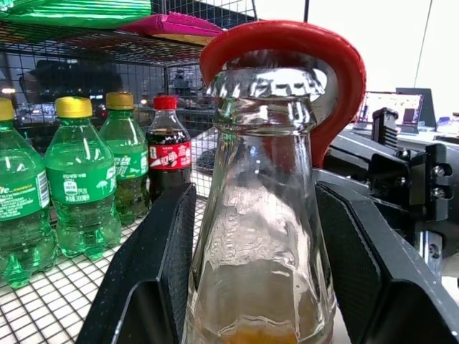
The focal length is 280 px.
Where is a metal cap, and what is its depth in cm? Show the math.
Position in the image: (69, 107)
Edges: (73, 97), (73, 117)
Size in pixels = 117 - 97 = 20 px
True size ≈ 1.9 cm
Depth = focal length * true size / size in pixels = 280 * 1.9 / 20 = 26.6 cm
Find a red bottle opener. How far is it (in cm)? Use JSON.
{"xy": [282, 42], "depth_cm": 7.3}
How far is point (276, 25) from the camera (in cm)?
7.1
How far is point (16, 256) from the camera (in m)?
0.250
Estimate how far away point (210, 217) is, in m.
0.087
